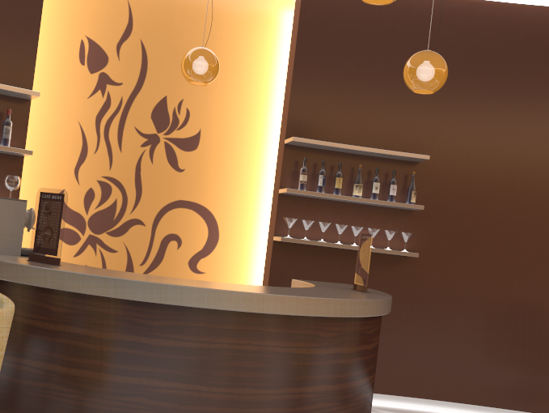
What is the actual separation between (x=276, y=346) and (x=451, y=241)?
3377 mm

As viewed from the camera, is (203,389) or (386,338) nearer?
(203,389)

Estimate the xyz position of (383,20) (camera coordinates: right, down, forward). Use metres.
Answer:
(1.00, -1.70, 6.66)

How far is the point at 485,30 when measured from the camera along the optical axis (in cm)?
674

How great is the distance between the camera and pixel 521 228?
6.65 metres

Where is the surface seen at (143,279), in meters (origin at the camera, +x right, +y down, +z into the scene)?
(-0.66, 0.37, 3.56)

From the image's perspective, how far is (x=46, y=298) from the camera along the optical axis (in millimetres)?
3613

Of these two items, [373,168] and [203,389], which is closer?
[203,389]

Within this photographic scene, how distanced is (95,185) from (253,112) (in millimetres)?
1725

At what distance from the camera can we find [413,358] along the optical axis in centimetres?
658

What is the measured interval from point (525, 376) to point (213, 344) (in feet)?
13.3

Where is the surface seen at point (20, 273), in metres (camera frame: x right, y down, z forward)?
(-1.31, 0.34, 3.63)

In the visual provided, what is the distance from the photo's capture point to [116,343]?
11.5 feet

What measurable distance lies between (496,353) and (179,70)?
393 centimetres

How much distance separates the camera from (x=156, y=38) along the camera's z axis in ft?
22.1

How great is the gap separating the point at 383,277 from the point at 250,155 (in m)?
1.77

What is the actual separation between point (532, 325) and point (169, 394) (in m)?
4.20

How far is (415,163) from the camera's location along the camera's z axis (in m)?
6.65

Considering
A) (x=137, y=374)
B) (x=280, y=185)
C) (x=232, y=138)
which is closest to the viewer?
(x=137, y=374)

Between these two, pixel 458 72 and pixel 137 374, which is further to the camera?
pixel 458 72

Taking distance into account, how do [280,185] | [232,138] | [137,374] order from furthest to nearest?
1. [232,138]
2. [280,185]
3. [137,374]

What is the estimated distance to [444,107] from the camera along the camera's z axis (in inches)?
264

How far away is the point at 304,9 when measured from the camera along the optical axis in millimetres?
6493
